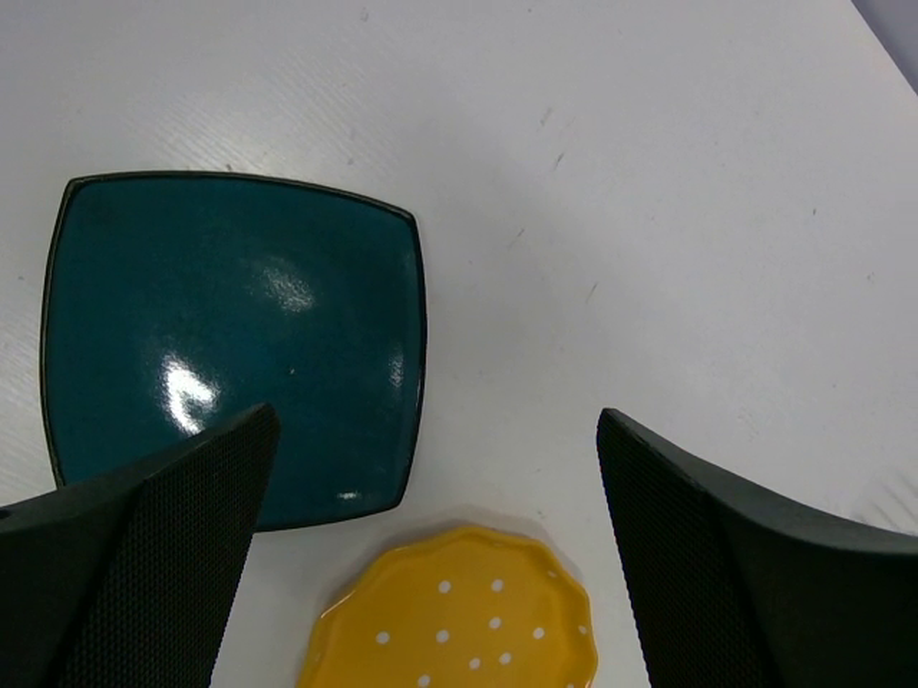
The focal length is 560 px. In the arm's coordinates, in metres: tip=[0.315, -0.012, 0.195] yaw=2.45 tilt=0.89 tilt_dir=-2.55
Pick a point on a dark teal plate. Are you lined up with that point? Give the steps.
Dark teal plate: at (208, 297)
Where the gripper would land, going straight down: (345, 366)
Gap right in the picture: about -0.070 m
Gap up in the picture: about 0.036 m
Picture right, in the arm's axes = (cos(yaw), sin(yaw)) = (cos(2.45), sin(2.45)) = (-0.770, 0.638)
Picture up, in the arm's axes = (-sin(yaw), cos(yaw)) = (-0.638, -0.770)
Move = gap right * picture right + gap up * picture up = -0.070 * (-0.770, 0.638) + 0.036 * (-0.638, -0.770) = (0.031, -0.072) m
Target = tip + move = (0.315, -0.012) + (0.031, -0.072) = (0.346, -0.084) m
Distance to move = sqrt(0.031^2 + (-0.072)^2) = 0.078 m
Lined up (within 0.02 m)? 0.078 >= 0.02, so no
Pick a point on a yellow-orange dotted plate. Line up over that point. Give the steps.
Yellow-orange dotted plate: at (469, 608)
Where the gripper would land, going straight down: (345, 366)
Gap right in the picture: about 0.078 m
Gap up in the picture: about -0.156 m
Picture right, in the arm's axes = (cos(yaw), sin(yaw)) = (cos(2.45), sin(2.45)) = (-0.770, 0.638)
Picture up, in the arm's axes = (-sin(yaw), cos(yaw)) = (-0.638, -0.770)
Move = gap right * picture right + gap up * picture up = 0.078 * (-0.770, 0.638) + (-0.156) * (-0.638, -0.770) = (0.039, 0.170) m
Target = tip + move = (0.315, -0.012) + (0.039, 0.170) = (0.354, 0.158) m
Distance to move = sqrt(0.039^2 + 0.170^2) = 0.174 m
Lined up already (within 0.02 m)? 0.174 >= 0.02, so no
